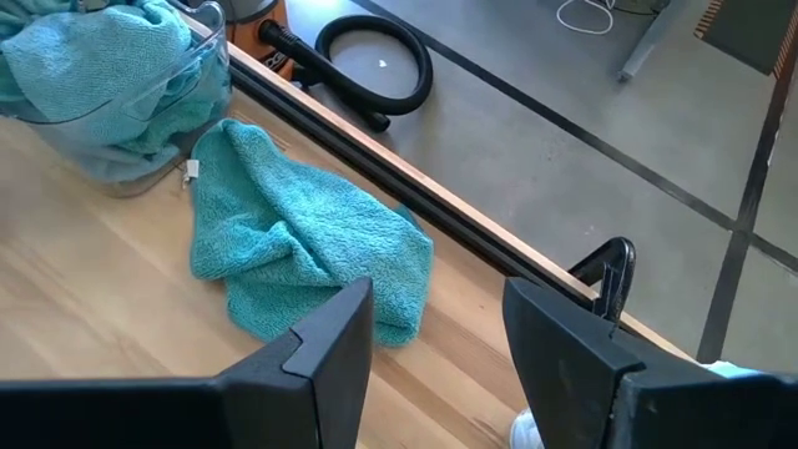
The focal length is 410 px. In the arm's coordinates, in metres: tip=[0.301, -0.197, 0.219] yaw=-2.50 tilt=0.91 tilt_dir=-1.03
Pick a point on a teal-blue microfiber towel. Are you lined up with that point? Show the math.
Teal-blue microfiber towel: pixel (297, 235)
Where the gripper would land if lowered straight down: (379, 407)
Offset right in the image ≈ -0.075 m
Offset up in the image ≈ 0.126 m
Image right, in the arm's axes = (cos(yaw), sin(yaw)) = (cos(-2.50), sin(-2.50)) = (-0.801, -0.598)
Image up, in the arm's axes = (-sin(yaw), cos(yaw)) = (0.598, -0.801)
Move = offset right * image right + offset up * image up = -0.075 * (-0.801, -0.598) + 0.126 * (0.598, -0.801) = (0.135, -0.056) m
New position = tip + move = (0.301, -0.197) + (0.135, -0.056) = (0.436, -0.253) m
Distance to move = sqrt(0.135^2 + (-0.056)^2) = 0.146 m
Lined up (within 0.02 m)? 0.146 >= 0.02, so no
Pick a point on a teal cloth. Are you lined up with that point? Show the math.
Teal cloth: pixel (90, 80)
Where the gripper would land if lowered straight down: (379, 407)
Offset right in the image ≈ -0.226 m
Offset up in the image ≈ 0.197 m
Image right, in the arm's axes = (cos(yaw), sin(yaw)) = (cos(-2.50), sin(-2.50)) = (-0.801, -0.598)
Image up, in the arm's axes = (-sin(yaw), cos(yaw)) = (0.598, -0.801)
Move = offset right * image right + offset up * image up = -0.226 * (-0.801, -0.598) + 0.197 * (0.598, -0.801) = (0.299, -0.023) m
New position = tip + move = (0.301, -0.197) + (0.299, -0.023) = (0.600, -0.220) m
Distance to move = sqrt(0.299^2 + (-0.023)^2) = 0.300 m
Lined up (within 0.02 m)? 0.300 >= 0.02, so no
